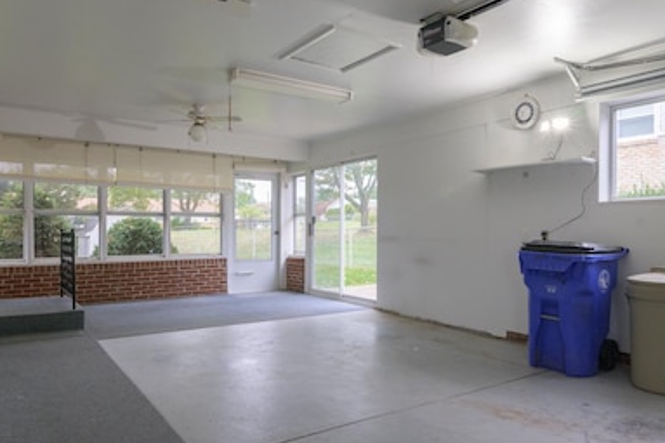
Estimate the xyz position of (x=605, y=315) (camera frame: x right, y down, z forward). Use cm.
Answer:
(227, 78, 383)

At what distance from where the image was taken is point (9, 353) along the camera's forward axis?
457 cm

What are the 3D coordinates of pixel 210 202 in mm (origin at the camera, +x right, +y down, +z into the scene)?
(-2071, -323, 8609)

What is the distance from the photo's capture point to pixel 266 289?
9089 mm

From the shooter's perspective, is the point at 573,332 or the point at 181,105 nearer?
the point at 573,332

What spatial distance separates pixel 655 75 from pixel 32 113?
290 inches

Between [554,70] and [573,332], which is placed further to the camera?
[554,70]

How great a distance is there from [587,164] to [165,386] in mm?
4073

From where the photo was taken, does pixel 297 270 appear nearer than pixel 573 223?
No

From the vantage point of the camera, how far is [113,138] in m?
7.49

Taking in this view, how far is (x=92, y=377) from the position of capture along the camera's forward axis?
387 centimetres

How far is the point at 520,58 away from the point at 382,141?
294 centimetres

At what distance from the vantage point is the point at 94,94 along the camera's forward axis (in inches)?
241

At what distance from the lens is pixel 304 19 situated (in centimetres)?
361

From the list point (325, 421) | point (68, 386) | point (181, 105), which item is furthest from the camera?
point (181, 105)

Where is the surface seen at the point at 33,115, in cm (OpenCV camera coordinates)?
(-401, -143, 697)

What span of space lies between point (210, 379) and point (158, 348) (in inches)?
48.4

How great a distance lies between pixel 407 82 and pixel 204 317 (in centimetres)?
392

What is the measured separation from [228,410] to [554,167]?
3.67 meters

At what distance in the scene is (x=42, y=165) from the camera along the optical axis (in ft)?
23.5

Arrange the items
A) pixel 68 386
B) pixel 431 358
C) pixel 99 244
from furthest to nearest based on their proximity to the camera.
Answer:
pixel 99 244 → pixel 431 358 → pixel 68 386

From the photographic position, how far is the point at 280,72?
4.90 m

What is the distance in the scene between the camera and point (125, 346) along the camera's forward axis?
4.88 meters
